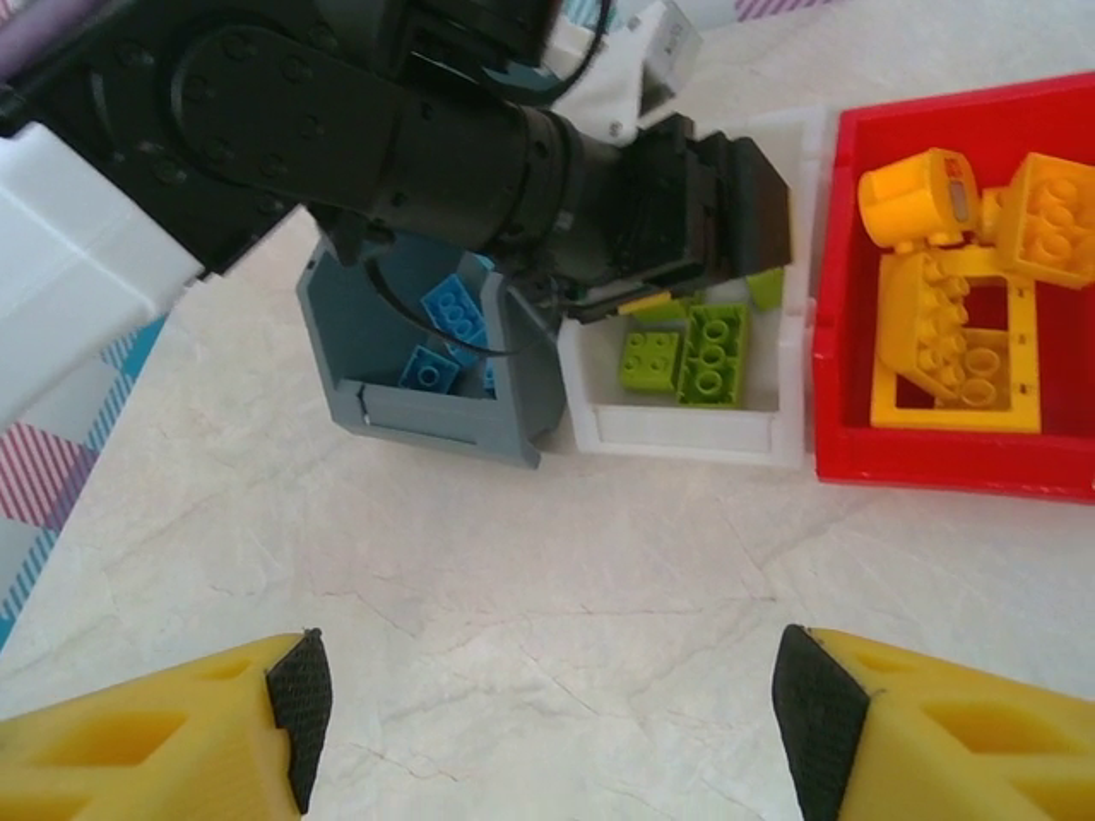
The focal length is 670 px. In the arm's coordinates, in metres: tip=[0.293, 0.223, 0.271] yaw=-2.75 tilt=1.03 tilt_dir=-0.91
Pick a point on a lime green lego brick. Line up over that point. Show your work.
Lime green lego brick: at (712, 368)
Going straight down, the gripper lands at: (788, 751)
Gap right in the image ≈ -0.003 m
Gap up in the image ≈ 0.186 m
Image right, in the arm's axes = (cos(yaw), sin(yaw)) = (cos(-2.75), sin(-2.75)) = (-0.924, -0.382)
Image up, in the arm's axes = (-sin(yaw), cos(yaw)) = (0.382, -0.924)
Move = gap right × image right + gap up × image up = -0.003 × (-0.924, -0.382) + 0.186 × (0.382, -0.924) = (0.074, -0.171) m
Goal = tip + move = (0.293, 0.223) + (0.074, -0.171) = (0.367, 0.052) m
Length of the move = √(0.074² + (-0.171)²) = 0.186 m
Lined up already (within 0.02 m)? 0.186 ≥ 0.02, so no
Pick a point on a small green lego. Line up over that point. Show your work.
Small green lego: at (765, 289)
Going straight down, the gripper lands at: (788, 751)
Gap right in the image ≈ 0.032 m (as if seen from straight overhead; perspective puts the point's pixel left of the landing spot)
Gap up in the image ≈ 0.229 m
Image right, in the arm's axes = (cos(yaw), sin(yaw)) = (cos(-2.75), sin(-2.75)) = (-0.924, -0.382)
Image up, in the arm's axes = (-sin(yaw), cos(yaw)) = (0.382, -0.924)
Move = gap right × image right + gap up × image up = 0.032 × (-0.924, -0.382) + 0.229 × (0.382, -0.924) = (0.058, -0.224) m
Goal = tip + move = (0.293, 0.223) + (0.058, -0.224) = (0.351, -0.001) m
Length of the move = √(0.058² + (-0.224)²) = 0.231 m
Lined up already (within 0.02 m)? 0.231 ≥ 0.02, so no
